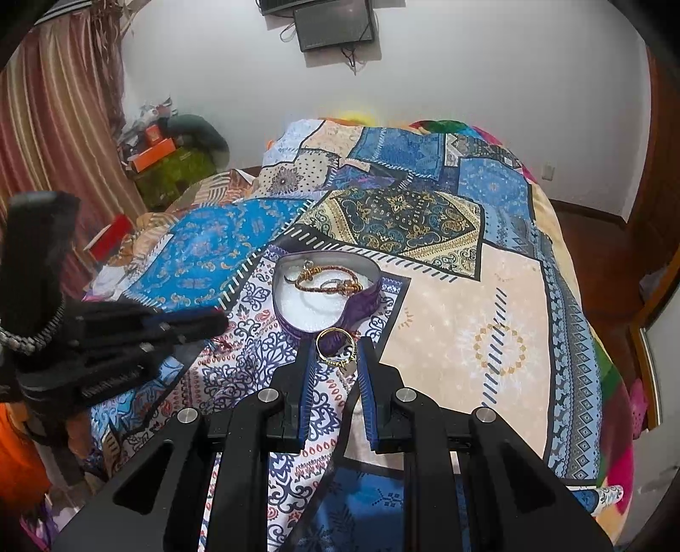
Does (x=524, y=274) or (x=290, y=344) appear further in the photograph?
(x=524, y=274)

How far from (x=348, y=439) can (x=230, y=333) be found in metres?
0.160

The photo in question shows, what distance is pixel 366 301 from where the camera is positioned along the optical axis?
22.0cm

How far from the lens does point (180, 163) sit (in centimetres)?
132.5

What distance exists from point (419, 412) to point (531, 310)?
0.773 ft

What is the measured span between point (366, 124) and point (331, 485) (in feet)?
5.070

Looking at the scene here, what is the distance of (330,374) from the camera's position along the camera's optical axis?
18.3cm

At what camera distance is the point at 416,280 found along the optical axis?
0.845 ft

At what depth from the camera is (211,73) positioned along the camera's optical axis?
1.160 metres

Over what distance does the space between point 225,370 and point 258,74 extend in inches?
64.38

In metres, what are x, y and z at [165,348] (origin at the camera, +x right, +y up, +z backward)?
(-0.083, -0.034, -0.110)

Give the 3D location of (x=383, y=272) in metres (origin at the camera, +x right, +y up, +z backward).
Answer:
(0.055, 0.009, -0.272)

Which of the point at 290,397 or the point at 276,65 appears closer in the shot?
the point at 290,397

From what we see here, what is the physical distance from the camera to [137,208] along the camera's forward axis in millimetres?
1445

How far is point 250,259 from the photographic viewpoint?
0.963 feet

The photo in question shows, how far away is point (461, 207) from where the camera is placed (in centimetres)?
32.7

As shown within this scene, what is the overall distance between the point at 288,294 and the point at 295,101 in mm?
1485

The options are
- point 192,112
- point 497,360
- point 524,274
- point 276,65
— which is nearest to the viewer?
point 497,360

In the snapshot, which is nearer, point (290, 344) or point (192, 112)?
point (290, 344)

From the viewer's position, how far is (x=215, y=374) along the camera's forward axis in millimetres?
217

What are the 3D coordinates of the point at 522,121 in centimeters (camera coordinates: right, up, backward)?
(106.1, 88.3, -95.7)

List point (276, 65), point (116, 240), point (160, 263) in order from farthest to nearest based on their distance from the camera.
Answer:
point (276, 65) → point (116, 240) → point (160, 263)

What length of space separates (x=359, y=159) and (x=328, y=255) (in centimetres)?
45.9
